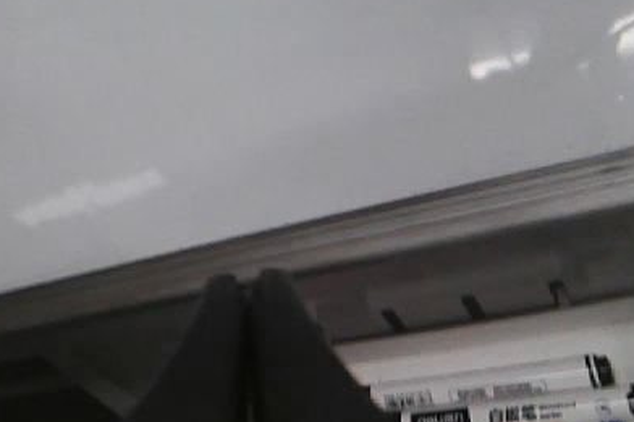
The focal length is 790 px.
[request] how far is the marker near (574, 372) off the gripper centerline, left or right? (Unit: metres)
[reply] Right 0.15m
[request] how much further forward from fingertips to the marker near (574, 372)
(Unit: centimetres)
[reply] 20cm
